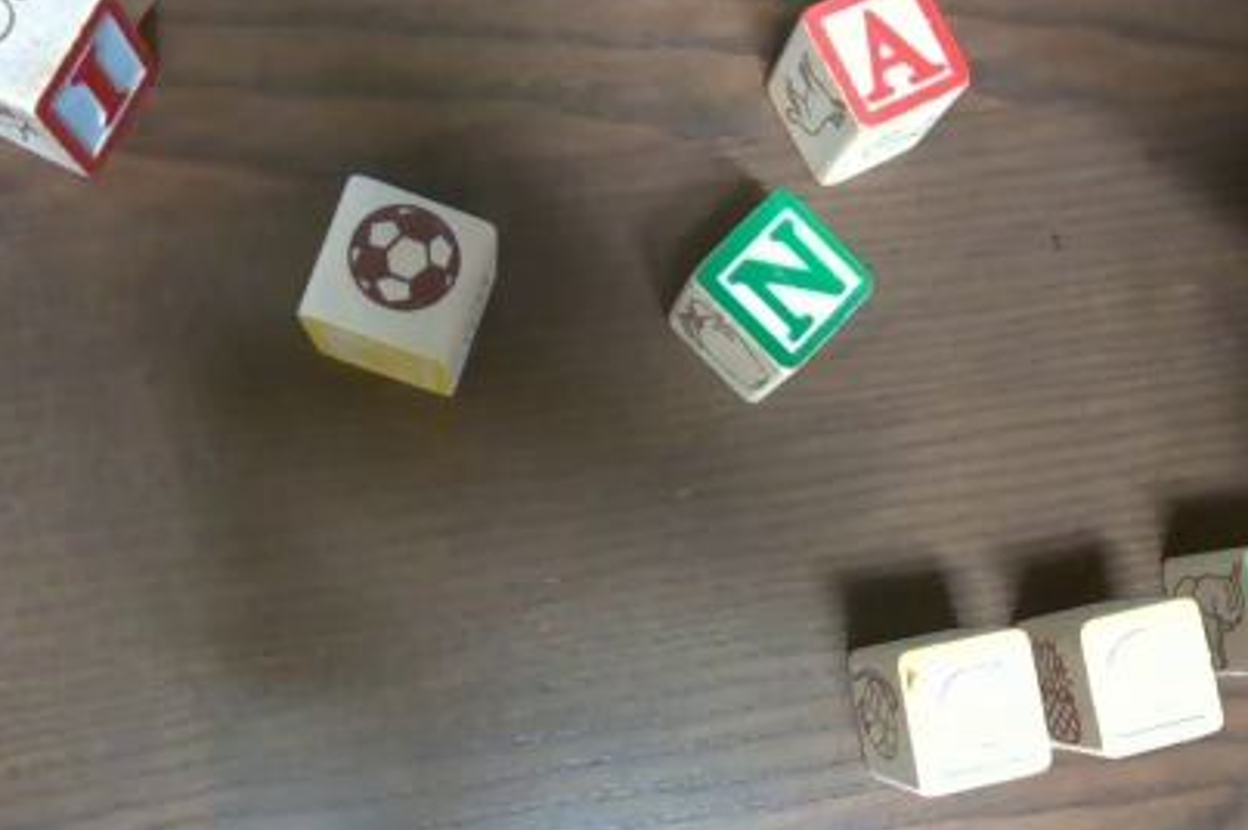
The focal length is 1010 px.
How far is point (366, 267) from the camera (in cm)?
19.2
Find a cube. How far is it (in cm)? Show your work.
Location: (401, 283)
Opposite edges: (320, 256), (480, 315)
Span in pixels = √((480 − 320)² + (315 − 256)²) = 171 px
Physical span ≈ 3.2 cm
Distance = focal length × physical span ÷ span in pixels = 1010 × 3.2 ÷ 171 = 18.9 cm
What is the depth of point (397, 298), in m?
0.193
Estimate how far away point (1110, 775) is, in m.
0.243
